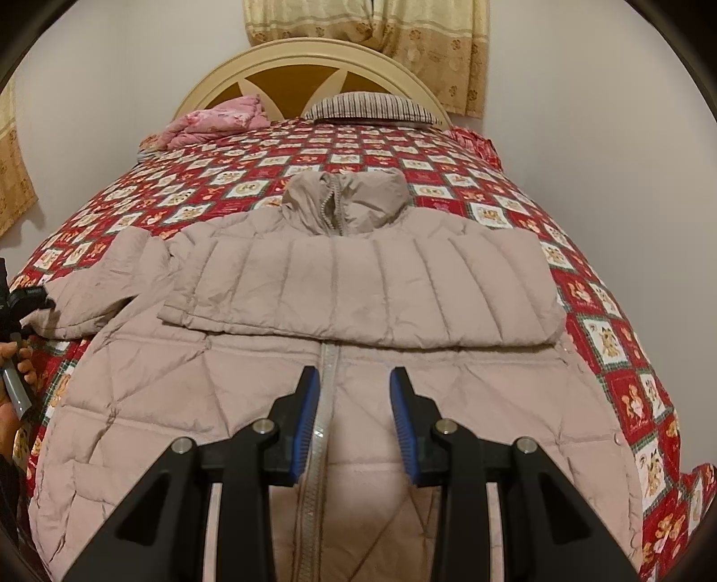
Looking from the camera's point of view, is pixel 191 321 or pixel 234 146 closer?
pixel 191 321

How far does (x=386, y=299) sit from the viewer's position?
22.9 centimetres

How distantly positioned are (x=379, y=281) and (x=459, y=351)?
0.092 metres

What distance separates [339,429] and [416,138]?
1034mm

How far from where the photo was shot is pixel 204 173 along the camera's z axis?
2.018 feet

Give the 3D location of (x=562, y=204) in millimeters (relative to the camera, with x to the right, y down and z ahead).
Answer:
(1224, -590, 1186)

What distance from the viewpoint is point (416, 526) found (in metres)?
0.108

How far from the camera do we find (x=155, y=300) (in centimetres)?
22.0

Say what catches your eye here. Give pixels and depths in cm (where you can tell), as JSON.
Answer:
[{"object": "cream headboard", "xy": [309, 58]}, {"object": "striped pillow", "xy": [368, 108], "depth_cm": 99.0}, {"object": "beige quilted puffer jacket", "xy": [359, 287], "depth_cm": 23.8}, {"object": "pink blanket", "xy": [215, 121], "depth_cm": 93.8}]

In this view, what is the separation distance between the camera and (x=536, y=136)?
3.964 ft

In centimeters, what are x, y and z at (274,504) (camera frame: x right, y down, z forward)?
(-4.1, 10.5, 11.5)

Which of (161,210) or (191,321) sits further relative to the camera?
(161,210)

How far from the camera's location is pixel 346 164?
0.589 m

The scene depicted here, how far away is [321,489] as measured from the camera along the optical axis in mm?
124

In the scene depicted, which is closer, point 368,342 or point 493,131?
point 368,342

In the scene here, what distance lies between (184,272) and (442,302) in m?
0.242

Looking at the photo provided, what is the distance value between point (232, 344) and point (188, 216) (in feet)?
1.228

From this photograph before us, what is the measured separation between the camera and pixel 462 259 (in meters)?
0.260
